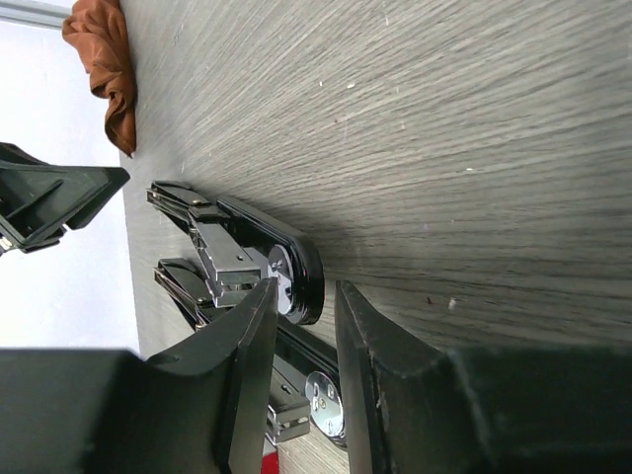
Input: Roughly how far is pixel [322, 145] from pixel [157, 119] in the actual scene? [inches] Tell me briefly.
Output: My estimate is 13.0 inches.
Input: Which of these two is further from the camera: pixel [324, 315], pixel [596, 126]? Tell me briefly.
Output: Pixel [324, 315] is further.
Input: Camera-to-pixel [157, 119] range? [inches] Tell me briefly.
Output: Pixel [157, 119] sits about 17.1 inches away.
Input: Let me know the depth of pixel [525, 25]. [inches] Tell me briefly.
Output: Its depth is about 3.7 inches.
Input: Need depth of pixel [471, 216] from the camera. [inches] Tell me briefly.
Output: Roughly 4.4 inches from the viewpoint.
Input: Depth check: which is nearer the camera, pixel [322, 145] or pixel [457, 330]? Tell me briefly.
Output: Pixel [457, 330] is in front.
